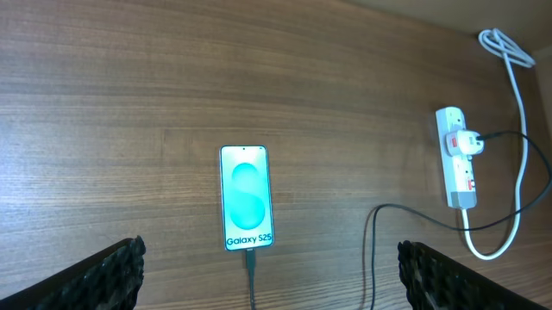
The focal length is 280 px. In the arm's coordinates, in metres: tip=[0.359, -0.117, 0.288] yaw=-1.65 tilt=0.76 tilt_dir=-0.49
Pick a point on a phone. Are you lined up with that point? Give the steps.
Phone: pixel (247, 227)
Spot straight below the gripper: (193, 227)
Gap right in the picture ≈ 0.072 m
Gap up in the picture ≈ 0.000 m
Picture right, in the arm's axes = (cos(yaw), sin(yaw)) = (cos(-1.65), sin(-1.65)) = (-0.079, -0.997)
Picture up, in the arm's axes = (-sin(yaw), cos(yaw)) = (0.997, -0.079)
Move = gap right × picture right + gap up × picture up = 0.072 × (-0.079, -0.997) + 0.000 × (0.997, -0.079) = (-0.006, -0.072) m
Goal = tip + move = (0.359, -0.117) + (-0.006, -0.072) = (0.353, -0.189) m
Distance to move = √((-0.006)² + (-0.072)²) = 0.072 m
Lined up (within 0.02 m)? 0.072 ≥ 0.02, so no
